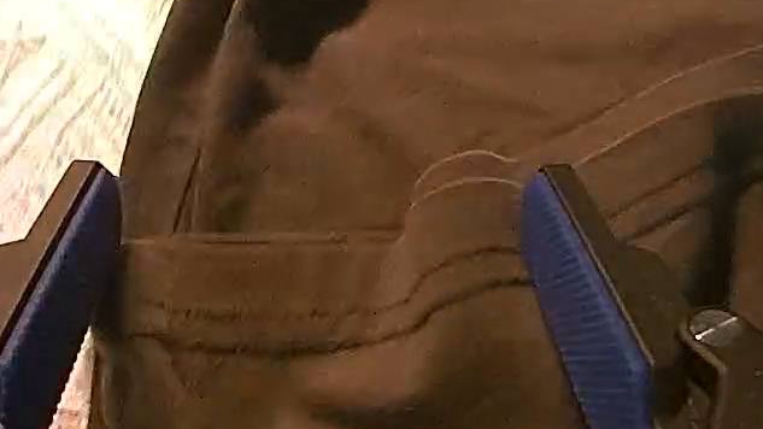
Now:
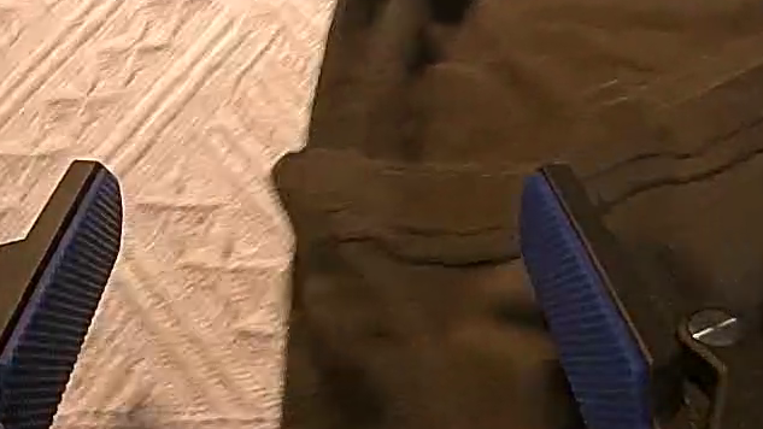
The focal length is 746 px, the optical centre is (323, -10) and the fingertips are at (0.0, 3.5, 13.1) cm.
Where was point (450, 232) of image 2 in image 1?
[267, 318]
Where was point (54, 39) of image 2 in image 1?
out of view
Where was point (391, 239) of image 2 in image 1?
[184, 328]
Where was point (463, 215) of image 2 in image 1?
[286, 297]
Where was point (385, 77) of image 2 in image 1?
[206, 135]
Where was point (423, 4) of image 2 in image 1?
[258, 44]
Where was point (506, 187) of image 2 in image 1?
[334, 270]
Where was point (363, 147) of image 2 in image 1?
[174, 218]
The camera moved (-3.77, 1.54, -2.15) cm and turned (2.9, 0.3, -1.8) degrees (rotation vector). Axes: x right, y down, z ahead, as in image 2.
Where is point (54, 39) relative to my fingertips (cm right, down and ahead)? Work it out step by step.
In image 1: out of view, so can't triangulate
Depth by eye ≈ 17.3 cm
Right of the camera ≈ -6.5 cm
Down from the camera ≈ 1.2 cm
Offset = (right, down, depth) - fingertips = (-6.5, 1.2, 17.3) - (0.0, 3.5, 13.1) = (-6.5, -2.3, 4.2) cm
Is that point where the fingertips would close? no
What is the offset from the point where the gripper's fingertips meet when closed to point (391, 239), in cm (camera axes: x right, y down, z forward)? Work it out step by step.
In image 1: (184, 328)
Lens distortion: large, but it mostly cancels out here
Without the rotation = (184, 328) rotated by (-2.9, -0.3, 1.8) degrees = (165, 370)
Shift in x = 165 - 391 = -226 px
Pixels from centre = 165 - 323 = -158 px
Depth = (focal length * move right - pixels from centre * move ahead) / shift = (746 * (-3.77) - (-158) * (-2.15)) / (-226) = (-2812.42 - 339.7) / (-226) = -3152.12 / (-226) = 13.9 cm
Right of the camera ≈ 1.3 cm
Down from the camera ≈ 4.8 cm
Offset = (right, down, depth) - fingertips = (1.3, 4.8, 13.9) - (0.0, 3.5, 13.1) = (1.3, 1.3, 0.8) cm
Is that point where the fingertips would close? maybe
